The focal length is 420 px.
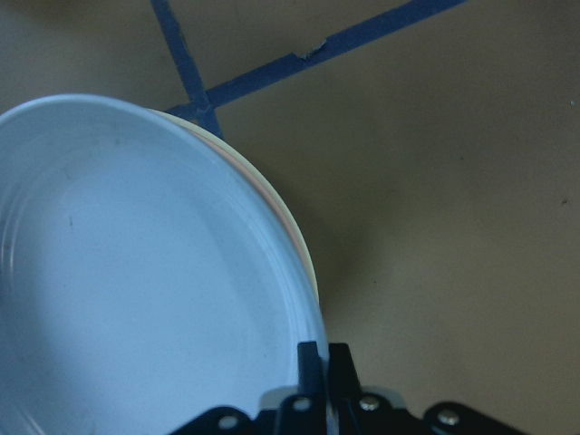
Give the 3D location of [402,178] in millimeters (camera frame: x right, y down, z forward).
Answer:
(55, -20, 210)

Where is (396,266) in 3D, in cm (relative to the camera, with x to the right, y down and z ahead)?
(5.4, 2.6, 21.8)

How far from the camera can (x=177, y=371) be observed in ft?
0.648

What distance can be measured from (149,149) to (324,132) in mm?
86

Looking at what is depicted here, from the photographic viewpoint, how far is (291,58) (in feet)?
0.680

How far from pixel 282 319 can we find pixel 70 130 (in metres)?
0.116

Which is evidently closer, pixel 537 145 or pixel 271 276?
pixel 271 276

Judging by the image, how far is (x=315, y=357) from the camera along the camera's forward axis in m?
0.144

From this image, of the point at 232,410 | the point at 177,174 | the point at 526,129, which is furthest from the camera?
the point at 526,129

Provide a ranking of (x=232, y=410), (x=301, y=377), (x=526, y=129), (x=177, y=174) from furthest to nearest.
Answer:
(x=526, y=129) > (x=177, y=174) > (x=301, y=377) > (x=232, y=410)

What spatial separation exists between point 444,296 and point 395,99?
103 mm

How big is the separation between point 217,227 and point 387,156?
0.092 m

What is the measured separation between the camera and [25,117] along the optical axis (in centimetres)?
16.9

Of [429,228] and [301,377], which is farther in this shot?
[429,228]

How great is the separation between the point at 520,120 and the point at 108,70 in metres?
0.208

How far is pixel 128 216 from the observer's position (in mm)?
185

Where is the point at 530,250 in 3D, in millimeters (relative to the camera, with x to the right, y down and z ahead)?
(118, 16, 207)

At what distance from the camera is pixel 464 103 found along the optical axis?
0.654 feet

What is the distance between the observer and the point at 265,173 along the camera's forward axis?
219 millimetres

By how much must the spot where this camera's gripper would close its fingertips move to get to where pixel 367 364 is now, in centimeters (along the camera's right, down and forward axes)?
(3.0, 2.3, 7.0)

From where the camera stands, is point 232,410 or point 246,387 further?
point 246,387

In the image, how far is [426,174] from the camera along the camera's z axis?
0.208 m

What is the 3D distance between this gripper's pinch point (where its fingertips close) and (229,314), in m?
0.048

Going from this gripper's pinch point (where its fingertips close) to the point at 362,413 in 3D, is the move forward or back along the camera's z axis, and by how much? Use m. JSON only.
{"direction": "back", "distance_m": 0.051}

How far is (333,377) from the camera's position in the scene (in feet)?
0.431

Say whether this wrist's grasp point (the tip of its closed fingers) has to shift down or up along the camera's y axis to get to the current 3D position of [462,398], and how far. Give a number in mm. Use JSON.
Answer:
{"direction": "down", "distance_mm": 40}

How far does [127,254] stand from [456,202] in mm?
159
